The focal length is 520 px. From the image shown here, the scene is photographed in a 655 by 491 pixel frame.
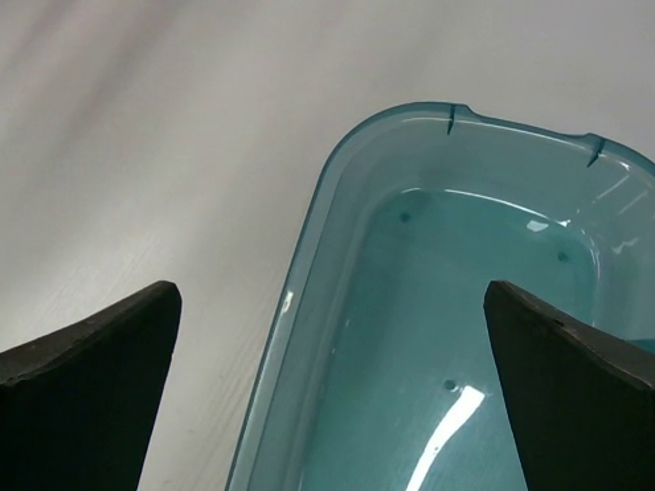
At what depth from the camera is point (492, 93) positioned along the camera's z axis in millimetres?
439

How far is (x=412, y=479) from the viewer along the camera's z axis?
0.388 meters

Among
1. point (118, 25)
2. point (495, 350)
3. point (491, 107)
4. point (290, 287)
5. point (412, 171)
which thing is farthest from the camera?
point (118, 25)

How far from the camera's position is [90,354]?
0.326 ft

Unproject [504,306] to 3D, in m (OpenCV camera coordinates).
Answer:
(0.046, 0.016, 0.134)

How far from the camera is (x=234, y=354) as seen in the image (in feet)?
1.365

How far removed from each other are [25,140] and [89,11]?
138 mm

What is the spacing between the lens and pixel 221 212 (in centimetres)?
43.9

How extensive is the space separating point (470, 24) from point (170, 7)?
0.280 meters

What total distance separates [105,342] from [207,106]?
38.7cm

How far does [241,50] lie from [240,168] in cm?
11.3

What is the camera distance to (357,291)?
1.362 feet

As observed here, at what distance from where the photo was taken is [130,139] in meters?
0.458

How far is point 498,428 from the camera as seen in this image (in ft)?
1.276

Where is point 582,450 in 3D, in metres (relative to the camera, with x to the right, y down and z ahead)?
(0.046, 0.037, 0.092)

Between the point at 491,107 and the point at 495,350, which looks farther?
the point at 491,107

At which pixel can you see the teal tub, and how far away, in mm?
(430,324), 407 mm

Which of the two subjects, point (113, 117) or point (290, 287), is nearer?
point (290, 287)
